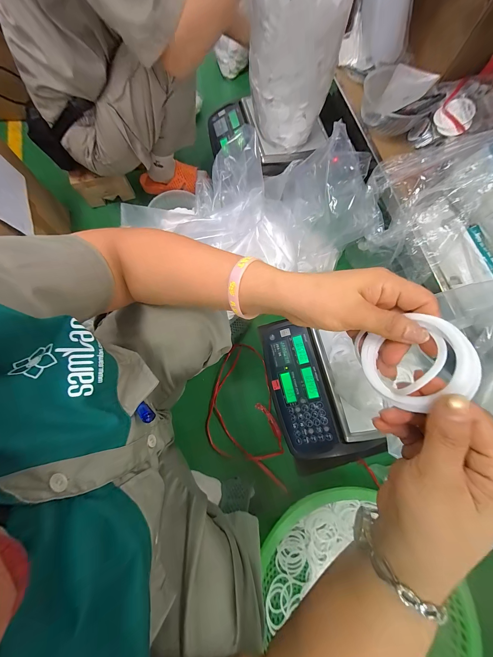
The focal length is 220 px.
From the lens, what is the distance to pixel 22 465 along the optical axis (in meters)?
0.160

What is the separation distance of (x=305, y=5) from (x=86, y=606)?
36.80 inches

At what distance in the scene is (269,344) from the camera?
0.621 meters

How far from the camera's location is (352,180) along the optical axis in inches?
21.92

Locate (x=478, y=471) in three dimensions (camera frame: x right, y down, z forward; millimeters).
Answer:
(137, 85, 133)

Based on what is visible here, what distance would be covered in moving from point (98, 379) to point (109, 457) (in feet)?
0.255

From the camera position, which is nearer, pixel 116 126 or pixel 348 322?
pixel 348 322

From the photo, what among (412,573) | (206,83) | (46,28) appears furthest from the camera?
(206,83)

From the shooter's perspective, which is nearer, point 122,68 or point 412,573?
point 412,573

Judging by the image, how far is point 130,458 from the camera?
231 mm

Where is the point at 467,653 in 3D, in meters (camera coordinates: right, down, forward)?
(0.412, 0.609, 0.415)

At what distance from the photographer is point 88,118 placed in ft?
1.917

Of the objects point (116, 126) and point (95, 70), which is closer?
point (95, 70)

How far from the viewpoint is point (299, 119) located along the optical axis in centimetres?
65.7

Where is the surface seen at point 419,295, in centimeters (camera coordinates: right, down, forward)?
(12.5, -2.3, 16.4)

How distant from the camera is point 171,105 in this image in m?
0.569

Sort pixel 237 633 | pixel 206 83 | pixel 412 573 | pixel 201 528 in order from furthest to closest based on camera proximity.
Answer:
pixel 206 83, pixel 201 528, pixel 237 633, pixel 412 573

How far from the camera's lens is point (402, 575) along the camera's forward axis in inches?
5.33

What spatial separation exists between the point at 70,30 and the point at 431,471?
89.8 cm

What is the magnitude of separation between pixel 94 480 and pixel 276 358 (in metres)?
0.463

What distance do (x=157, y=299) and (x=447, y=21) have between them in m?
1.100

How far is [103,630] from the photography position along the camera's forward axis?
0.142 m

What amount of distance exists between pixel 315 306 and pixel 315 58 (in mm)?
730
